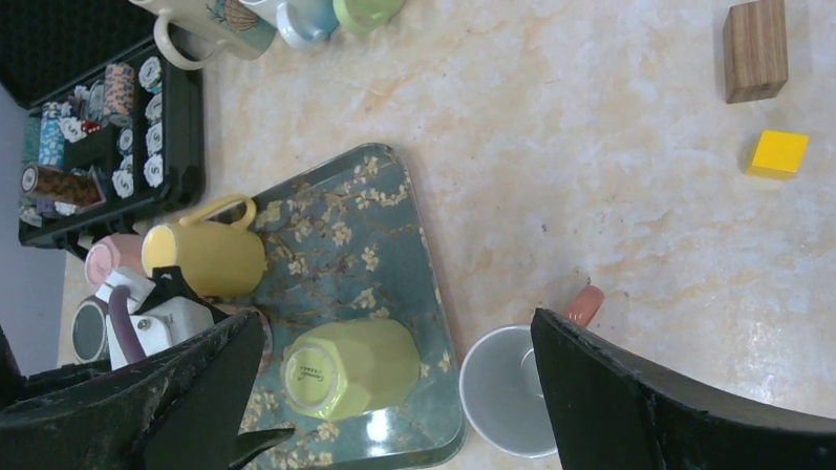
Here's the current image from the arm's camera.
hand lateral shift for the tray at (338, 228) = 68 mm left
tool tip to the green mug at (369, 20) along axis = 393 mm
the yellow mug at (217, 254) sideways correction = 190 mm left
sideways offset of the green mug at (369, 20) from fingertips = 34 mm left
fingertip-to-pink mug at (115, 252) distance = 429 mm
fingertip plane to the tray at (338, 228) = 247 mm
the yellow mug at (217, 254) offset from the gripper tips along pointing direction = 219 mm
